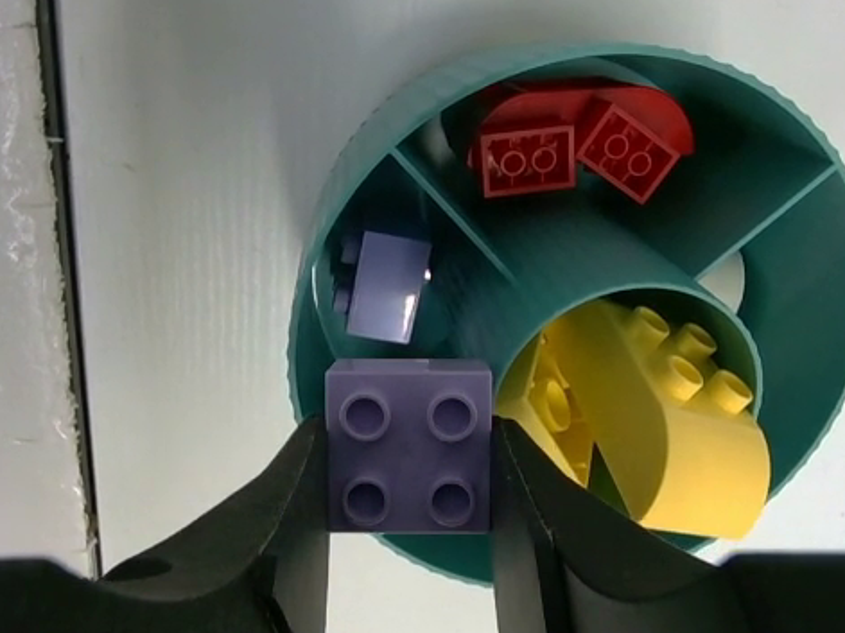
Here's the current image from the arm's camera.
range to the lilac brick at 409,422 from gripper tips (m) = 0.018
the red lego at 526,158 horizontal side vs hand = right
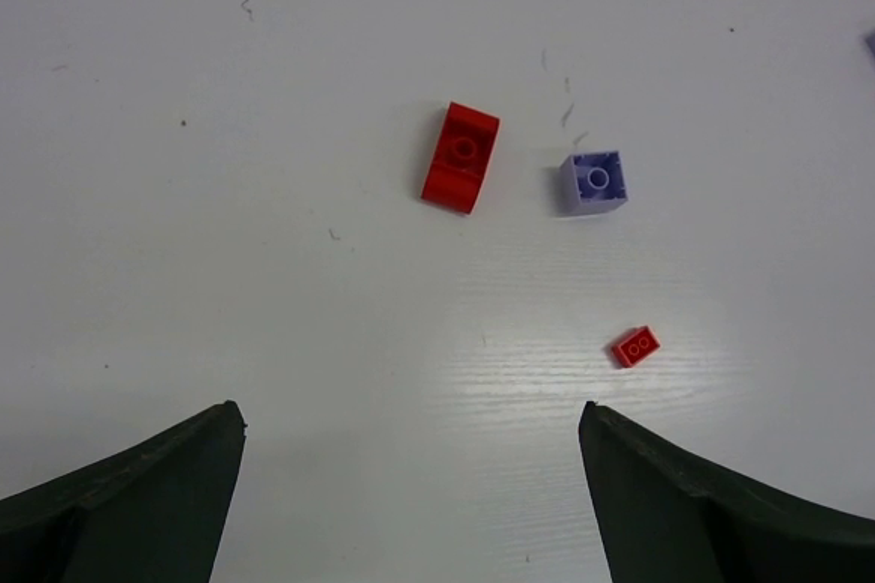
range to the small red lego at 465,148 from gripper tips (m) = 0.239
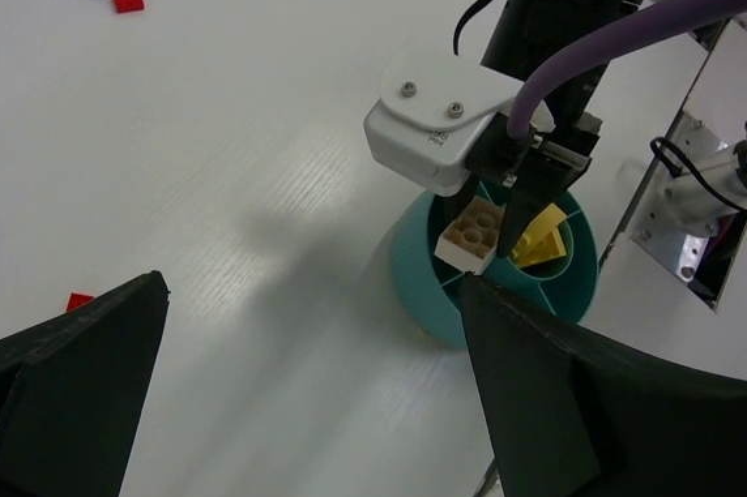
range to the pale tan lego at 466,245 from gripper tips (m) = 0.195
